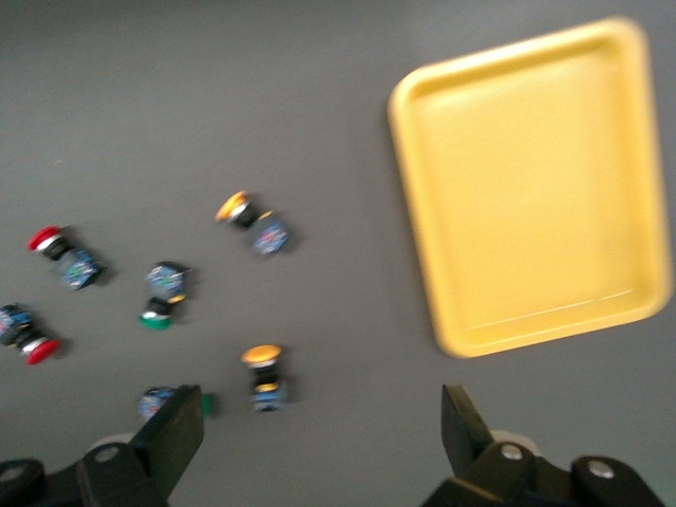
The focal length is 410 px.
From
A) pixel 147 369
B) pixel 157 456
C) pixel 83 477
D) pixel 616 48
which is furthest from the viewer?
pixel 147 369

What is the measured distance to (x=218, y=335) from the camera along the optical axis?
527mm

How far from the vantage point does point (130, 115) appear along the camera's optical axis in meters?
0.478

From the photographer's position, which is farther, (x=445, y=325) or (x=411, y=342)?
(x=411, y=342)

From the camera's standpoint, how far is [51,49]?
46.7cm

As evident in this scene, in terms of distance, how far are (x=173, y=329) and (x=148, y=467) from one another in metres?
0.447

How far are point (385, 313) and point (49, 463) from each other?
1.699 feet

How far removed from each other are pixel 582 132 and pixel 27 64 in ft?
2.117

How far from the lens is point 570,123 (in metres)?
0.462

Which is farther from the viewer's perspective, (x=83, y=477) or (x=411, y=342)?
(x=411, y=342)

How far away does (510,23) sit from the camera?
0.446 metres

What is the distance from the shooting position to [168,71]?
46.7 cm

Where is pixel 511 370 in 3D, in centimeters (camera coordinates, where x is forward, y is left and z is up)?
(52.2, -21.9, -14.8)

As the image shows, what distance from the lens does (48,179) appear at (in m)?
0.495

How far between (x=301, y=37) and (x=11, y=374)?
57.7 centimetres

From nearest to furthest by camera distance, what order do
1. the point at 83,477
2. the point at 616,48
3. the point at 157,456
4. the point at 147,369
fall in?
the point at 83,477
the point at 157,456
the point at 616,48
the point at 147,369

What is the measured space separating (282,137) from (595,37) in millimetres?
352

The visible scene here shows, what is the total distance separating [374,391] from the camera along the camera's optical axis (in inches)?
21.04

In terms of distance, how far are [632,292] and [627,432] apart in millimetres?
195

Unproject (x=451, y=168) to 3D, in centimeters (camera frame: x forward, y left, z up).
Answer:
(47.4, -12.8, 10.1)

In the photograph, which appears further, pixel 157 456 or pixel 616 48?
pixel 616 48

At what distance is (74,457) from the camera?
567mm

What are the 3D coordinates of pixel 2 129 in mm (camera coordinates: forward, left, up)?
(486, 405, 151)
